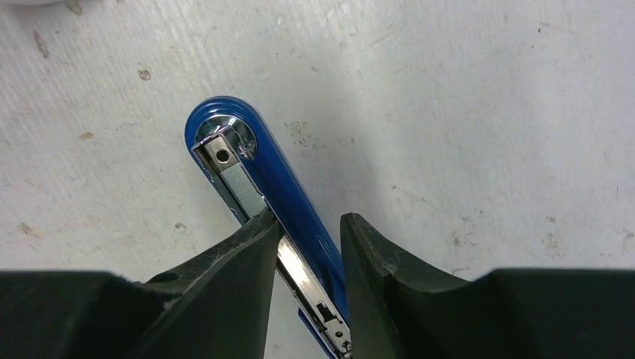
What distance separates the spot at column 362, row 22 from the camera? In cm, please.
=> About 14.3 cm.
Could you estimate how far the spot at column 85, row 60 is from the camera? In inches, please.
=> About 5.7 in.
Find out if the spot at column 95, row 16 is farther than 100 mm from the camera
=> Yes.
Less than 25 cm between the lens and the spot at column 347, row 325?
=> Yes.
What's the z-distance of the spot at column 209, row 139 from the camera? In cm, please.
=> About 13.6 cm.
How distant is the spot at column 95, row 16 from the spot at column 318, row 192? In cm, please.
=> About 12.7 cm.
